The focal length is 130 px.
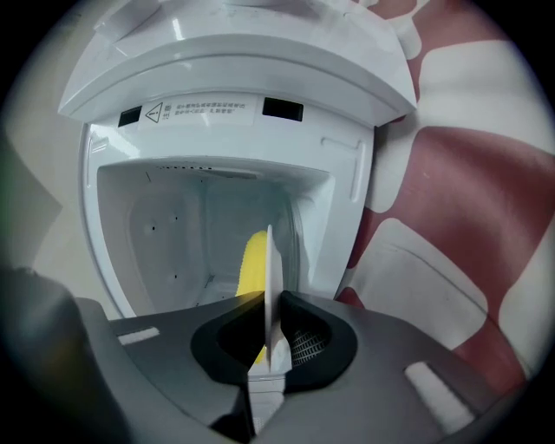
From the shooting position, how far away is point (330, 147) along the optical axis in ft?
0.230

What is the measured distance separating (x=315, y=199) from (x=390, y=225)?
6.0 centimetres

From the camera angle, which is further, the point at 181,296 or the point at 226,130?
the point at 181,296

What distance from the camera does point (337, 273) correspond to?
97 mm

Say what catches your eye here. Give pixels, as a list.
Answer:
- plate [270,286]
- corn [252,265]

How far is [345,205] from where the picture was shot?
0.273 ft

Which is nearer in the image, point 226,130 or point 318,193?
point 226,130

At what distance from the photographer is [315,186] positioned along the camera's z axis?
0.324ft

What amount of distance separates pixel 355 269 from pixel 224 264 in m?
0.337

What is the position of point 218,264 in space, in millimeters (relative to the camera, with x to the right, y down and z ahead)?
(-169, 114, 346)

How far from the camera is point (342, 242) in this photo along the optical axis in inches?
3.55

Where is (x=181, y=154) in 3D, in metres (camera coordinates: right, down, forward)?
(-0.057, -0.041, 0.062)

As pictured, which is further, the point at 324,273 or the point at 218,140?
the point at 324,273

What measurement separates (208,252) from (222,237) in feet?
0.210

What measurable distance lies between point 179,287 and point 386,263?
0.310 metres

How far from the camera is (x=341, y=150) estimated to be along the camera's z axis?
0.071 meters

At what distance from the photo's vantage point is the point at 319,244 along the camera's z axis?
9.4cm

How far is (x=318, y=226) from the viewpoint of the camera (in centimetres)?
9.5
